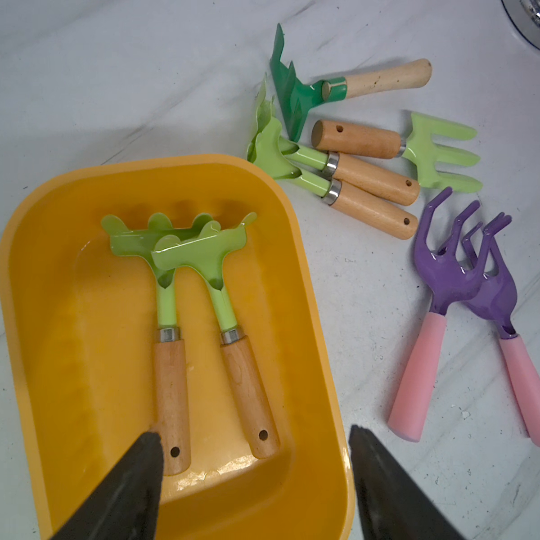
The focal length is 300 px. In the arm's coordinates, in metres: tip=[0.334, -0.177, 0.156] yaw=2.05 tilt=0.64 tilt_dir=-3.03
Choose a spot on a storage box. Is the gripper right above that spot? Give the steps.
Storage box: at (82, 374)
Spot straight below the gripper: (199, 366)
Offset right in the picture ≈ -0.080 m
Offset up in the picture ≈ -0.001 m
Picture right, in the arm's axes = (cos(yaw), sin(yaw)) = (cos(2.05), sin(2.05)) = (-0.461, 0.887)
Picture up, in the arm's axes = (-sin(yaw), cos(yaw)) = (-0.887, -0.461)
Move = offset right × picture right + offset up × picture up = -0.080 × (-0.461, 0.887) + (-0.001) × (-0.887, -0.461) = (0.038, -0.070) m
New position = tip + move = (0.334, -0.177) + (0.038, -0.070) = (0.372, -0.247) m
Distance to move = √(0.038² + (-0.070)²) = 0.080 m
Lined up (within 0.02 m)? 0.080 ≥ 0.02, so no
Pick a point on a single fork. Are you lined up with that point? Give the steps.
Single fork: at (443, 155)
Spot straight below the gripper: (199, 366)
Offset right in the picture ≈ 0.229 m
Offset up in the picture ≈ 0.178 m
Picture right, in the arm's axes = (cos(yaw), sin(yaw)) = (cos(2.05), sin(2.05)) = (-0.461, 0.887)
Picture up, in the arm's axes = (-sin(yaw), cos(yaw)) = (-0.887, -0.461)
Move = offset right × picture right + offset up × picture up = 0.229 × (-0.461, 0.887) + 0.178 × (-0.887, -0.461) = (-0.263, 0.121) m
New position = tip + move = (0.334, -0.177) + (-0.263, 0.121) = (0.071, -0.056) m
Distance to move = √((-0.263)² + 0.121²) = 0.289 m
Lined up (within 0.02 m)? 0.289 ≥ 0.02, so no
